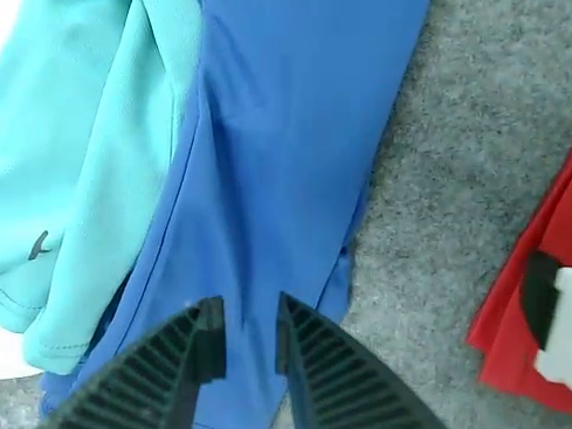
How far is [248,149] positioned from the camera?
7.83 inches

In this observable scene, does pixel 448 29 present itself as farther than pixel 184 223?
Yes

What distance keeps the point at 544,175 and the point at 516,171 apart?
0.043 ft

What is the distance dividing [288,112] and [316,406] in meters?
0.127

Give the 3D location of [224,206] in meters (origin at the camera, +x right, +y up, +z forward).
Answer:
(-0.024, 0.003, 0.199)

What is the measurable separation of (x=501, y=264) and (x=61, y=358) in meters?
0.205

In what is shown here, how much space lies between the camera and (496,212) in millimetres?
260

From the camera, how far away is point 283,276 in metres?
0.228

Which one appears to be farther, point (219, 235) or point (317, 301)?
point (317, 301)

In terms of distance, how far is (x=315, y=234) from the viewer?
0.222m

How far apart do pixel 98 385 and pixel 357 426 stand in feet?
0.153

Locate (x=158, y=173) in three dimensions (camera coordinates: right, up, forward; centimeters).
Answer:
(-4.7, 1.5, 19.2)

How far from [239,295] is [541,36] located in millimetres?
184

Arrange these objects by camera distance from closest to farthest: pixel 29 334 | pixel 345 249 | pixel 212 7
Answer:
pixel 212 7 < pixel 29 334 < pixel 345 249

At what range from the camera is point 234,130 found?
0.195m

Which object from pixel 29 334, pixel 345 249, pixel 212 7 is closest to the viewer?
pixel 212 7

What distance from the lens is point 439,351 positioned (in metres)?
0.263

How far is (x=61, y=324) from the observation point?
0.203 meters

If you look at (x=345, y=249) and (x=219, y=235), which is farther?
(x=345, y=249)

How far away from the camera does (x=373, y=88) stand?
210mm

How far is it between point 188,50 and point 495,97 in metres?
0.150

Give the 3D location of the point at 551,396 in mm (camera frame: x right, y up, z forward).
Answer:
(125, -86, 256)

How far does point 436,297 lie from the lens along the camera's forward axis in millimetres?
262
